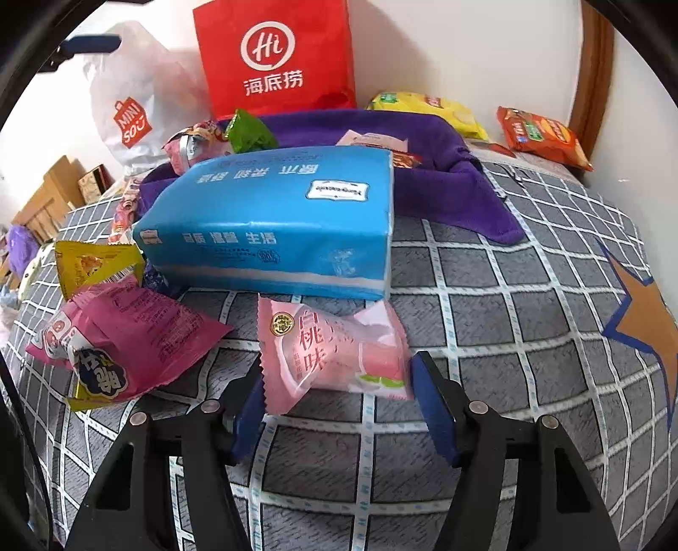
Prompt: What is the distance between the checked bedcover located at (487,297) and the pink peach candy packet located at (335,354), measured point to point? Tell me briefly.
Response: That's roughly 10 centimetres.

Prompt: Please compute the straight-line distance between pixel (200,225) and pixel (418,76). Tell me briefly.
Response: 45 centimetres

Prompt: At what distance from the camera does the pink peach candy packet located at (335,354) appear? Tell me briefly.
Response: Maybe 10 centimetres.

